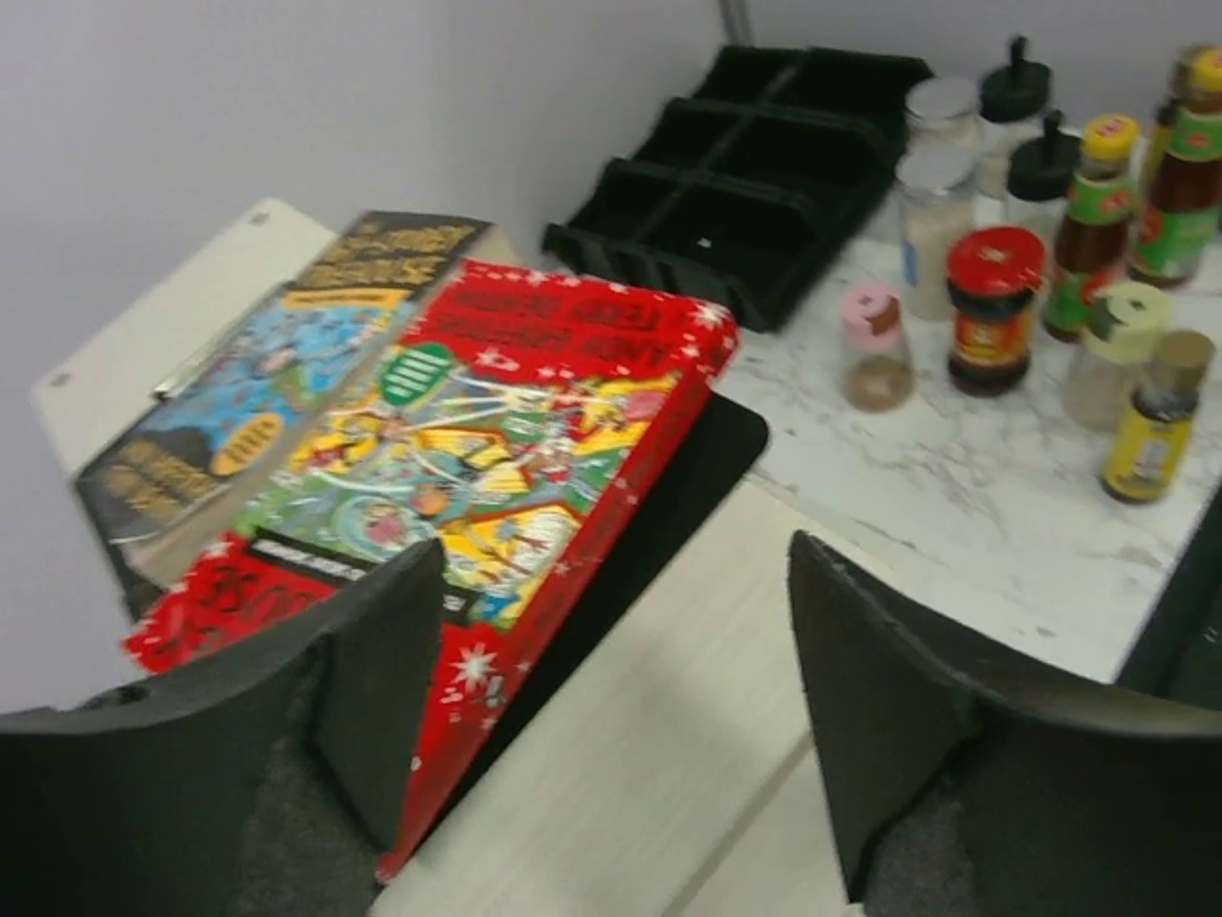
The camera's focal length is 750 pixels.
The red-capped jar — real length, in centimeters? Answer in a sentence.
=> The overall length of the red-capped jar works out to 13.8 centimeters.
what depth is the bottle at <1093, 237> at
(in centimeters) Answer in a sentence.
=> The photo places the bottle at <1093, 237> at a depth of 54.8 centimeters.
